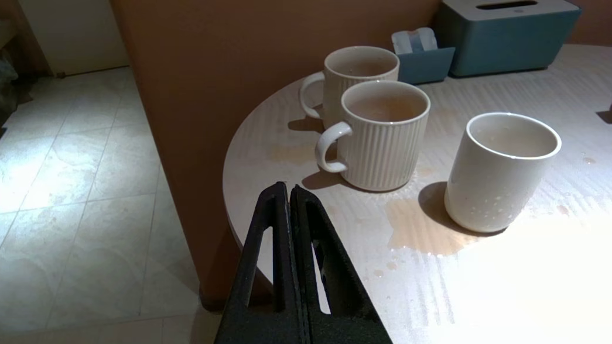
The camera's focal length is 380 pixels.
Edge to edge, how wide is the cup at (x=499, y=169)? Round it.
3 inches
How long is the cup at (x=499, y=169), as best you can tell? Round it.
5 inches
Say the depth of the cup at (x=499, y=169). Round it.
13 inches
